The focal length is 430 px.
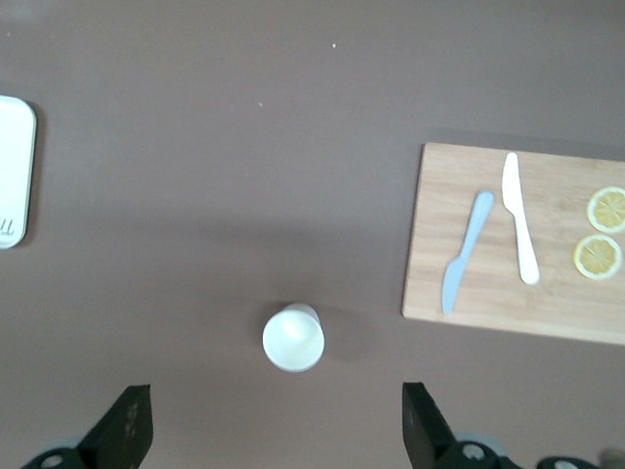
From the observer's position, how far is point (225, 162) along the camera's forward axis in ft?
1.971

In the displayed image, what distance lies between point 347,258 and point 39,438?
560mm

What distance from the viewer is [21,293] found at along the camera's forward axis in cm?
63.7

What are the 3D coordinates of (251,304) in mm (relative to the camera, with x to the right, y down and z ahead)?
(-89, 101, 615)

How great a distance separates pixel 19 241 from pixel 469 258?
0.657 m

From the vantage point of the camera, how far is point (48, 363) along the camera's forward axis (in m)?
0.643

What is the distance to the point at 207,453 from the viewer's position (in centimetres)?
63.7

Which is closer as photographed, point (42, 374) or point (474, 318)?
point (474, 318)

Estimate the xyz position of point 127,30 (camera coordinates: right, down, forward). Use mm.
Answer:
(-263, -290, 595)

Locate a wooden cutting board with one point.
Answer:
(551, 300)

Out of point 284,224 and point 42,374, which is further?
point 42,374

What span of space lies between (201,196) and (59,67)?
0.280 m

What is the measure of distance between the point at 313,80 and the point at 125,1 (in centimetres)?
28.9

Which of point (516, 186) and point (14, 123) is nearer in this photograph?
point (516, 186)

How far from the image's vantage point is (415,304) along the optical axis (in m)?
0.588

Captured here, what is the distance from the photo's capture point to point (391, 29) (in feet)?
1.876

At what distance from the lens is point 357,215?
0.595 meters

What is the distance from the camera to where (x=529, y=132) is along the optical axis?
572 mm
